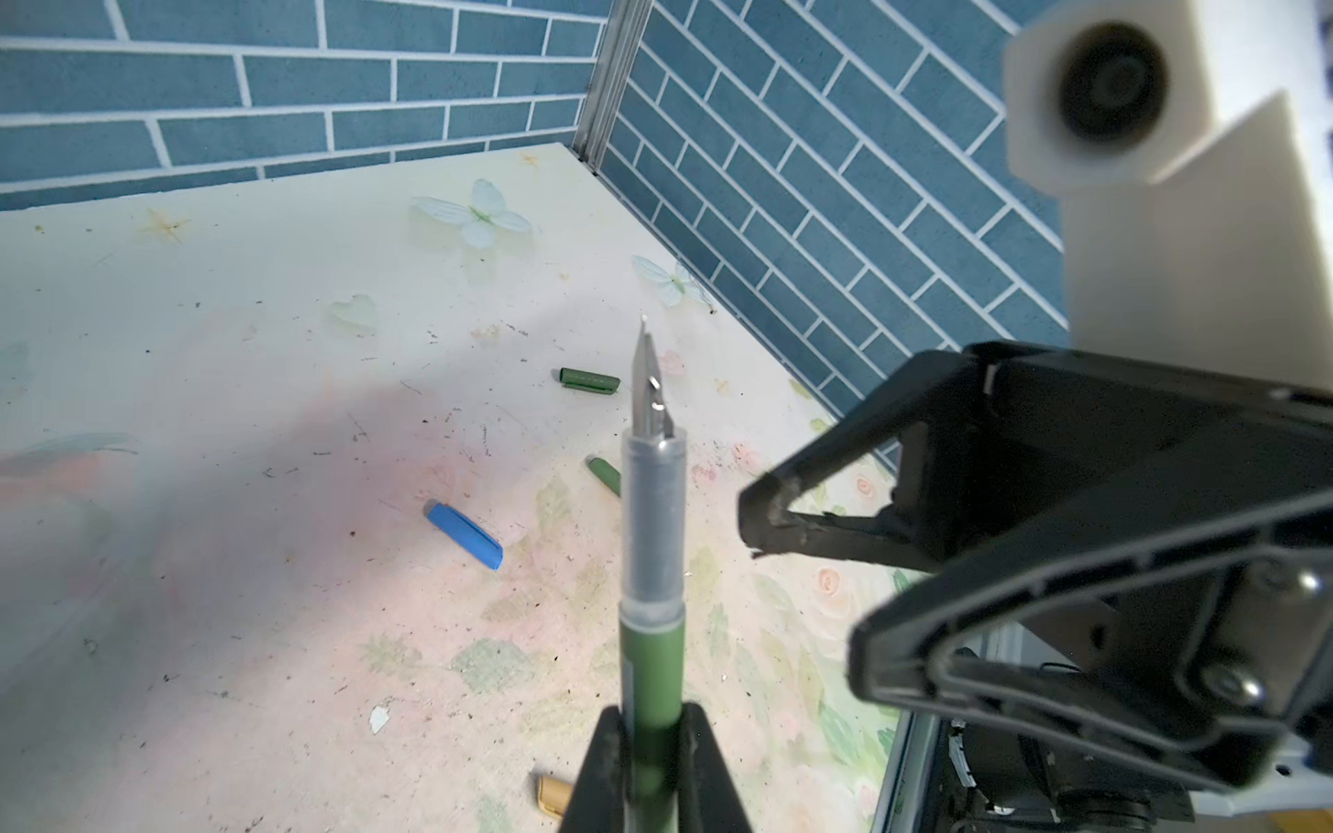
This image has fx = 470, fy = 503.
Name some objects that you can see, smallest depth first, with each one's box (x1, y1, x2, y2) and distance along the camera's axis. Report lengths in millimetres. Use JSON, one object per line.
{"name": "blue pen cap", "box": [427, 504, 503, 570], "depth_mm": 324}
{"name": "green pen cap", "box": [559, 368, 620, 395], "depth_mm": 433}

